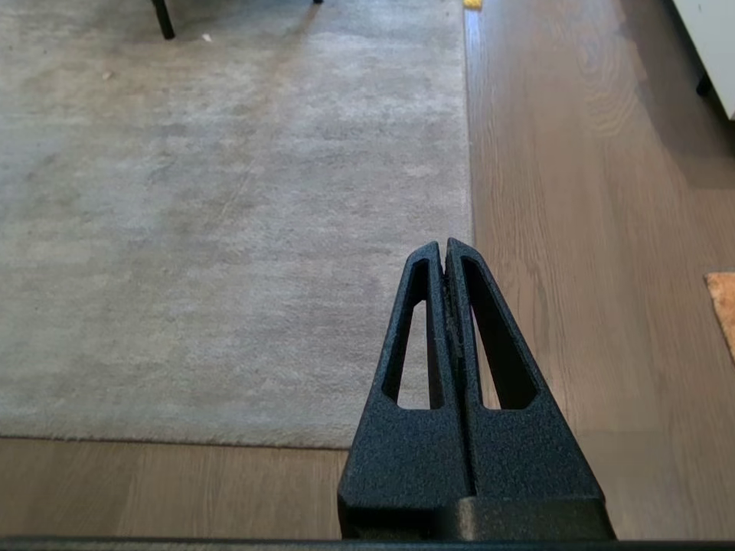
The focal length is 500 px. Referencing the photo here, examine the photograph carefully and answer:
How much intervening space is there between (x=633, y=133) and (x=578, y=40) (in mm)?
342

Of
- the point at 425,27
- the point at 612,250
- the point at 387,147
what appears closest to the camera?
the point at 612,250

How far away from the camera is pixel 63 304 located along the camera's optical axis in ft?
2.89

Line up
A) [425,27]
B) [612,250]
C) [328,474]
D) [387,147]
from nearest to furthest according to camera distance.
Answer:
[328,474] → [612,250] → [387,147] → [425,27]

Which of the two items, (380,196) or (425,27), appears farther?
(425,27)

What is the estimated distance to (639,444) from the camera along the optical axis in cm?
68.5

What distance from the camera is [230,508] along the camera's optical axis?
692 millimetres

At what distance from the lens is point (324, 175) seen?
1004 mm

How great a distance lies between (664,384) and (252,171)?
33.14 inches

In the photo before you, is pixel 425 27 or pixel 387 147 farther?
pixel 425 27

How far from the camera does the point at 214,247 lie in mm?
925

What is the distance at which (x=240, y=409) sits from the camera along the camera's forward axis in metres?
0.76

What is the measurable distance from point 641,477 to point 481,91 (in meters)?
0.85

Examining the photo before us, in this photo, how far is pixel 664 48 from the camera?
3.845ft

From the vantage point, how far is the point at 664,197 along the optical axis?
919 millimetres

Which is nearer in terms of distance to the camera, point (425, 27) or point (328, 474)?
point (328, 474)

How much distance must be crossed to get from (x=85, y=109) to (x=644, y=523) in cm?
134.6

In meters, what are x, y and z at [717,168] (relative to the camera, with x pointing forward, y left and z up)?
(0.950, -0.706, 0.216)

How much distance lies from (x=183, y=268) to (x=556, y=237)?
2.223 feet

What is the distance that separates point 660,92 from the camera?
1085mm

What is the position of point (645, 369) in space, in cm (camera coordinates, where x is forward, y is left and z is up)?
(74.3, -43.5, -14.8)

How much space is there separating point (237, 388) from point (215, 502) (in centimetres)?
16.3

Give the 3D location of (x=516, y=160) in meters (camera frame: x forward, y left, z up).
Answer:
(0.997, -0.305, 0.235)
